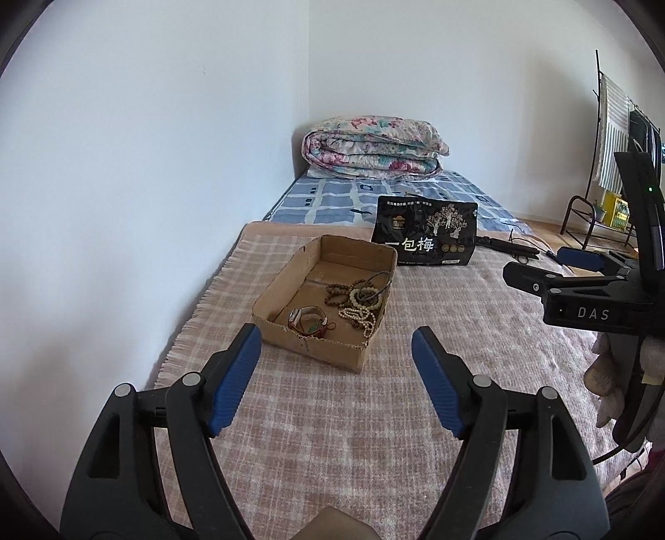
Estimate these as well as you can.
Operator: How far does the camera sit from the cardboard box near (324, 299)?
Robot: ~454 mm
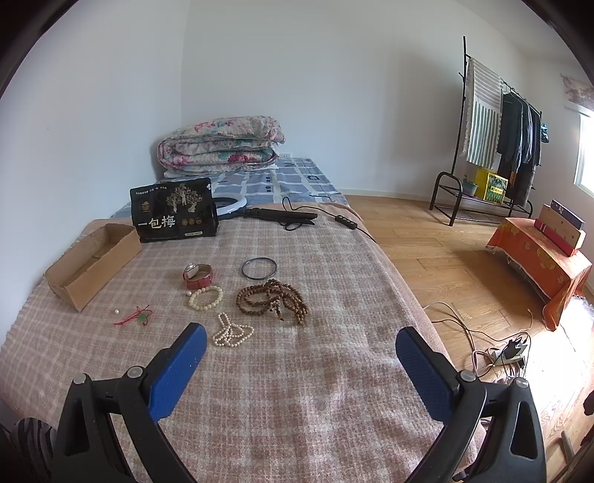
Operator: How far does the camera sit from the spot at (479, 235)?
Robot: ~1439 mm
